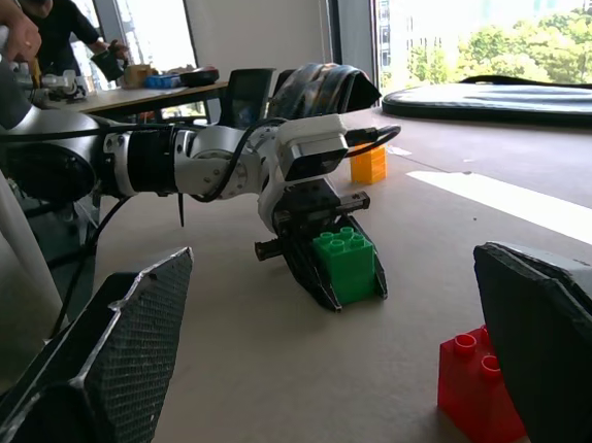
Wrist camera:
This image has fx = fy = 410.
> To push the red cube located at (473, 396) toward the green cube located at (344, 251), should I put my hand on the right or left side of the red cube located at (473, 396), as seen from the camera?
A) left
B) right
B) right
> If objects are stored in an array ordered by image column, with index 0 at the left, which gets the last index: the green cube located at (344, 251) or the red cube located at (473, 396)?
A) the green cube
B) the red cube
B) the red cube
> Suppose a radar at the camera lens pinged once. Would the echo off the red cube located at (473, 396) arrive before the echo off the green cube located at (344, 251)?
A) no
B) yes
B) yes
